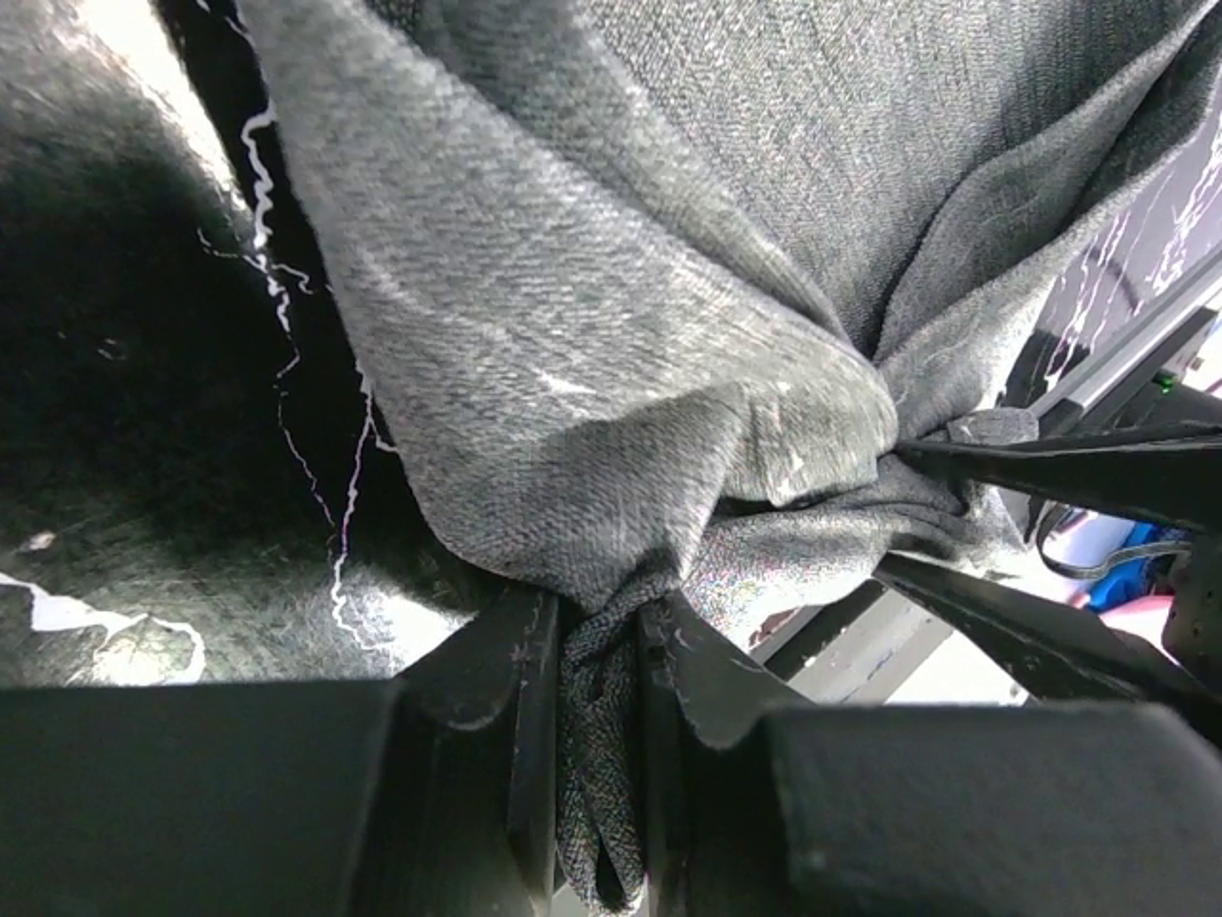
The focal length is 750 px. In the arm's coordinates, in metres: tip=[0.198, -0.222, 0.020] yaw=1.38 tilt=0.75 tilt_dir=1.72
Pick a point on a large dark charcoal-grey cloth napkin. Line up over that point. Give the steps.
Large dark charcoal-grey cloth napkin: pixel (669, 256)
Going straight down, the gripper lands at: (569, 532)
Error right in the picture ≈ 0.003 m
Error up in the picture ≈ 0.066 m
Picture right, in the arm's axes = (cos(yaw), sin(yaw)) = (cos(1.38), sin(1.38)) = (0.190, 0.982)
Picture up, in the arm's axes = (-sin(yaw), cos(yaw)) = (-0.982, 0.190)
Move = error right × picture right + error up × picture up = 0.003 × (0.190, 0.982) + 0.066 × (-0.982, 0.190) = (-0.064, 0.015) m
Target = tip + move = (0.198, -0.222) + (-0.064, 0.015) = (0.134, -0.207) m
Length of the move = √((-0.064)² + 0.015²) = 0.066 m
Lined up before the move (within 0.02 m)? 0.066 ≥ 0.02, so no
